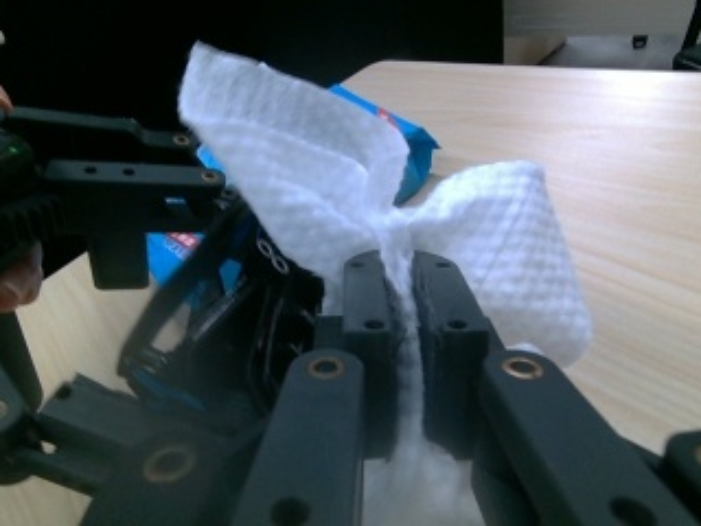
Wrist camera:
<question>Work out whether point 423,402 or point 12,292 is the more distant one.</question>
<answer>point 12,292</answer>
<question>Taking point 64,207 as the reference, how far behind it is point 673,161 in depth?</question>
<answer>approx. 6.7in</answer>
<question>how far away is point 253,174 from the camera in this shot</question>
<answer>approx. 3.9in</answer>
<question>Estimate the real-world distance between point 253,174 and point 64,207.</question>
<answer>approx. 2.8in</answer>
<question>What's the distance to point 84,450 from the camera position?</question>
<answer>approx. 3.4in</answer>
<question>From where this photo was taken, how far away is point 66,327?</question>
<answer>approx. 15.4in</answer>
